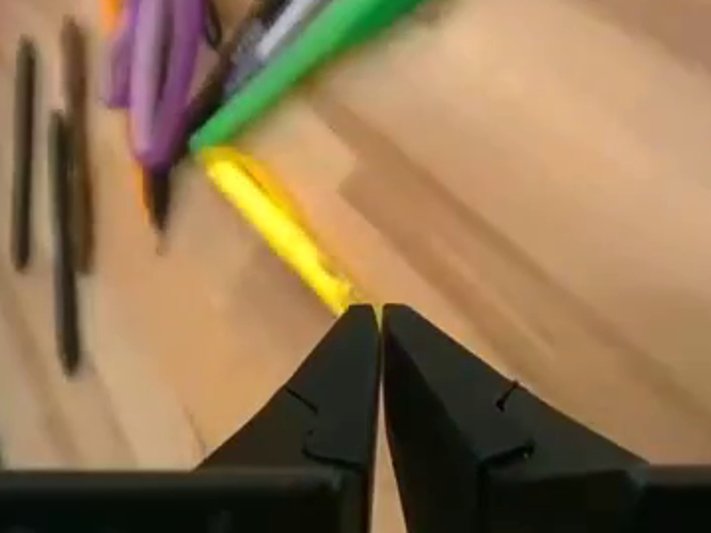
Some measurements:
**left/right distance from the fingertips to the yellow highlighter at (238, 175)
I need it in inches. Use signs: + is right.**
-1.7

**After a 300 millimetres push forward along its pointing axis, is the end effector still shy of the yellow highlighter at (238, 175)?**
No.

